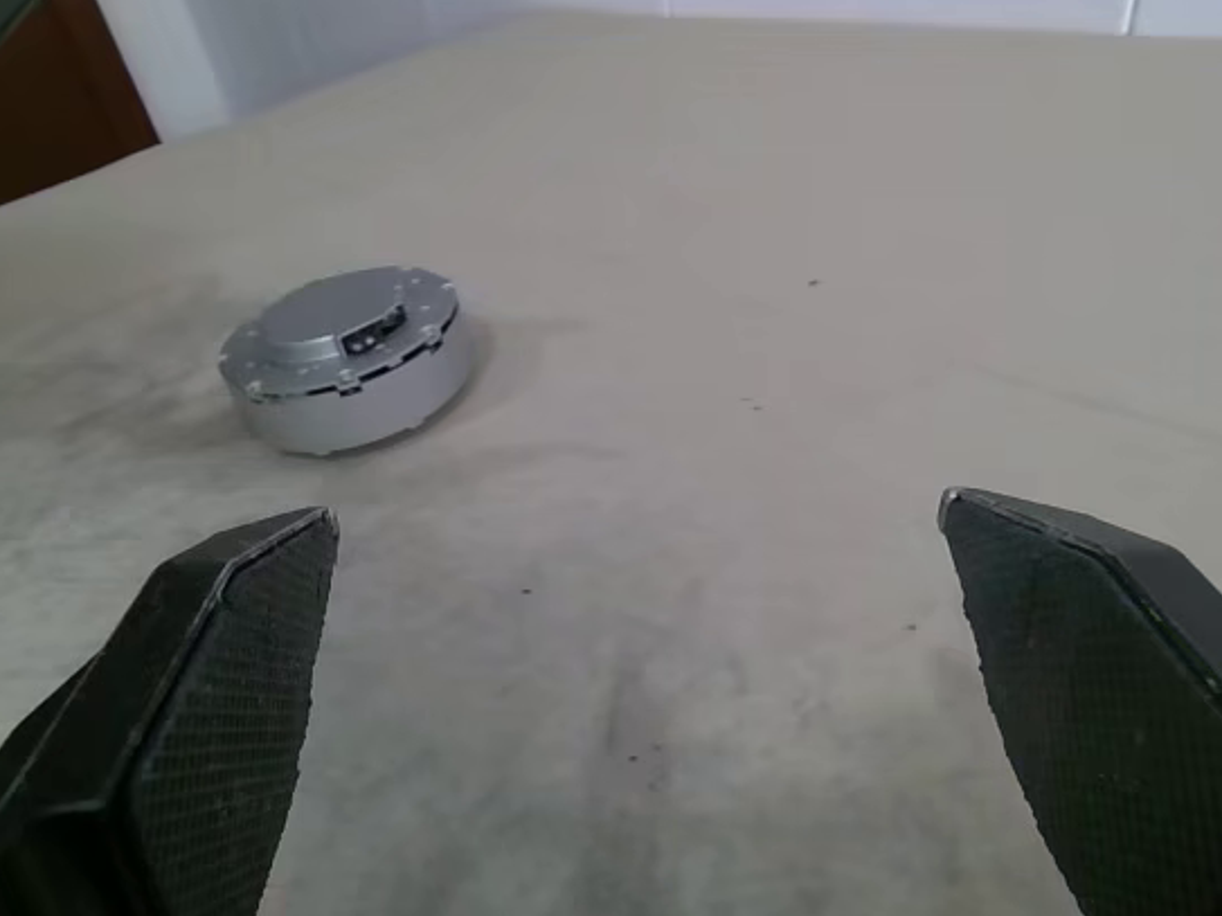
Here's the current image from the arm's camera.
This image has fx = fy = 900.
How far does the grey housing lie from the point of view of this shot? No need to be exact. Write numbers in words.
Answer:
thirty-three centimetres
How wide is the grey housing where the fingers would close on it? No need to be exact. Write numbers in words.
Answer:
nine centimetres
